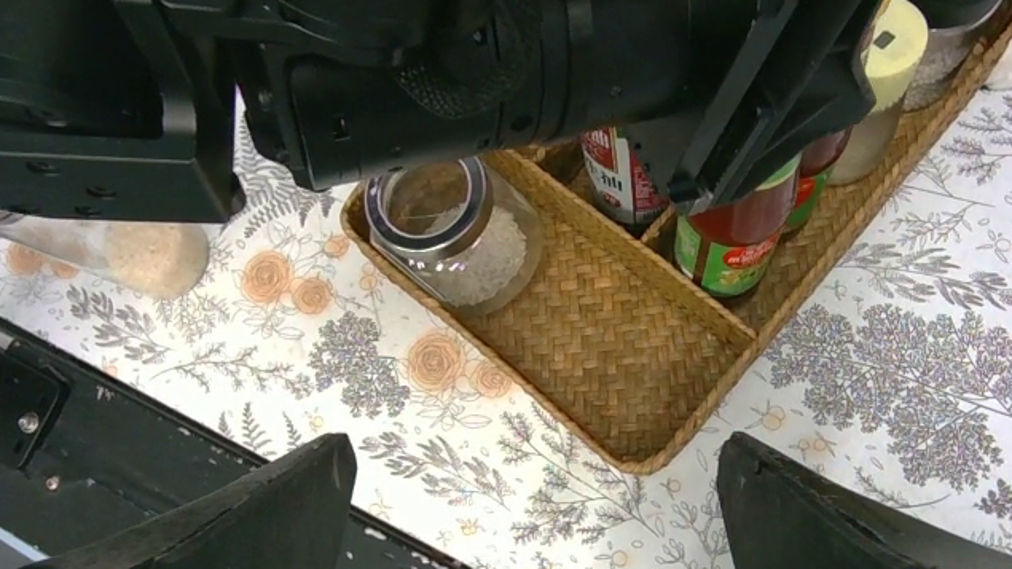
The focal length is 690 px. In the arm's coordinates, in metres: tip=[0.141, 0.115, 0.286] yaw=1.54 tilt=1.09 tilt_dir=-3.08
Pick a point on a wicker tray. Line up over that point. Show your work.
Wicker tray: pixel (615, 341)
Where the gripper would land: (621, 484)
Error right in the image ≈ -0.002 m
Error up in the image ≈ 0.090 m
Image right, in the arm's axes = (cos(yaw), sin(yaw)) = (cos(1.54), sin(1.54)) = (0.031, 1.000)
Image up, in the arm's axes = (-sin(yaw), cos(yaw)) = (-1.000, 0.031)
Move = error right × image right + error up × image up = -0.002 × (0.031, 1.000) + 0.090 × (-1.000, 0.031) = (-0.090, 0.001) m
Target = tip + move = (0.141, 0.115) + (-0.090, 0.001) = (0.051, 0.116) m
Length of the move = √((-0.090)² + 0.001²) = 0.090 m
Lined up before the move (within 0.02 m)? 0.090 ≥ 0.02, so no
